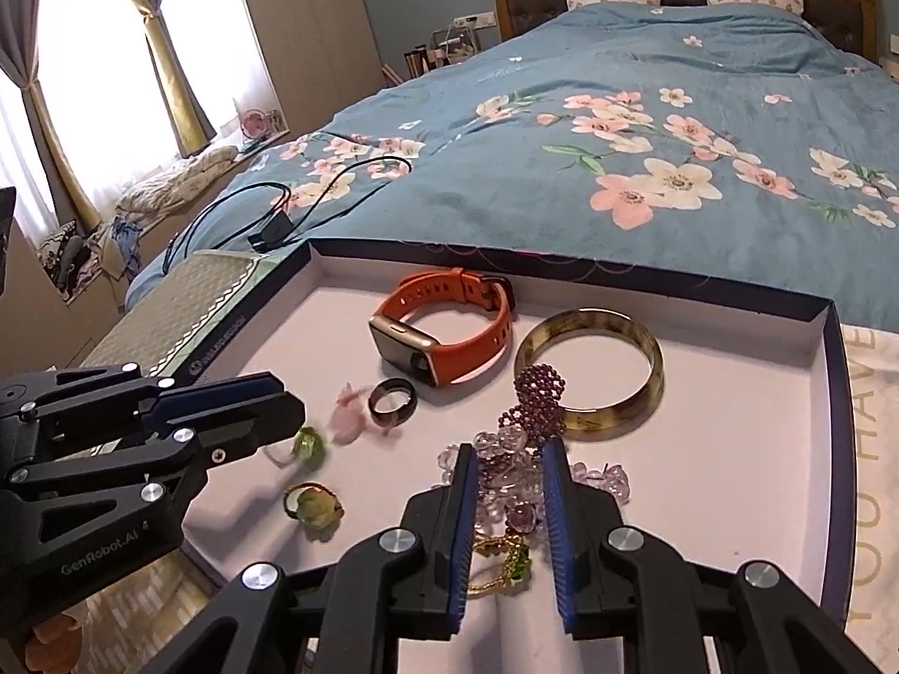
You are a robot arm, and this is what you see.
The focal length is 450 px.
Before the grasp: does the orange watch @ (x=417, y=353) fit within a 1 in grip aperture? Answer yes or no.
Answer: No
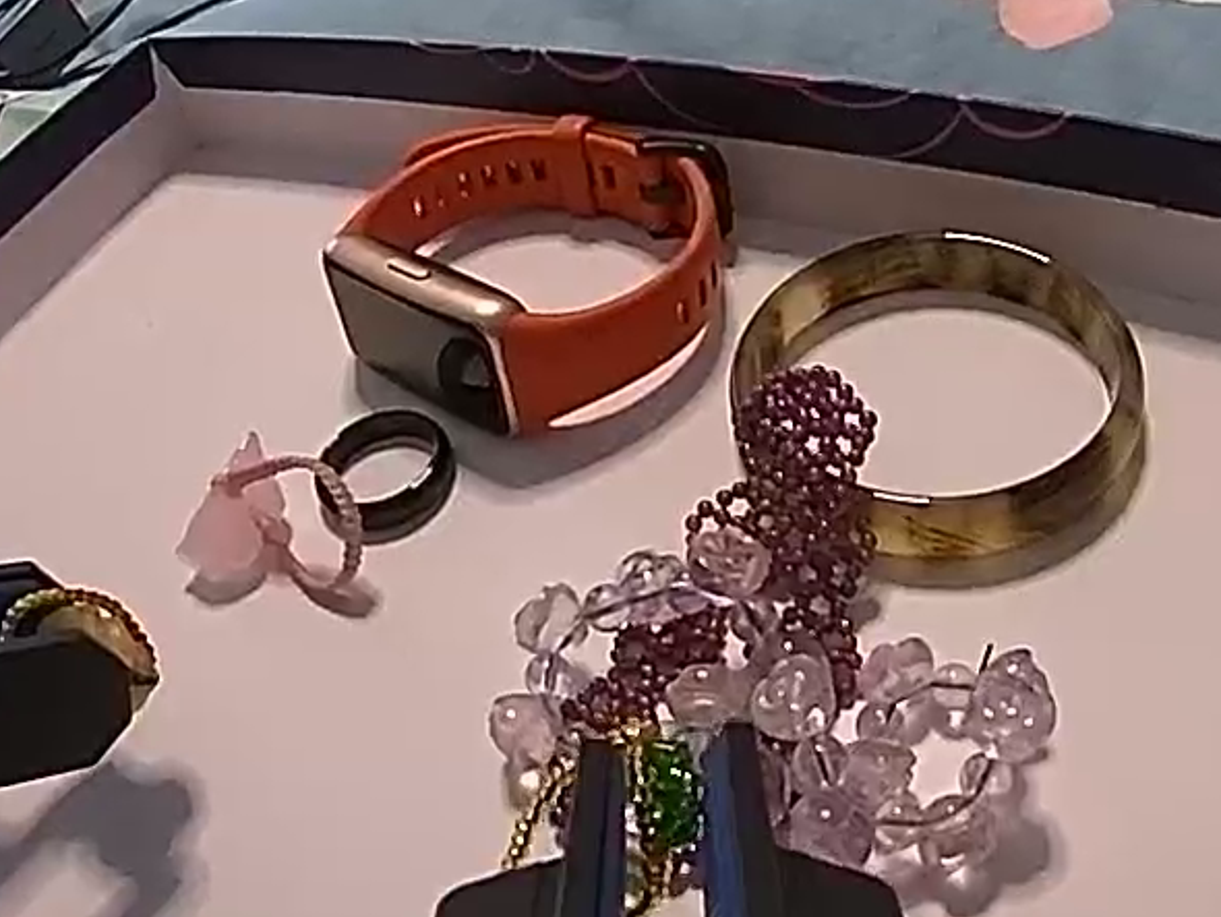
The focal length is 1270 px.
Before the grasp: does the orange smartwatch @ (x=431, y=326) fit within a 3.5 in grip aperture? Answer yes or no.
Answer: Yes
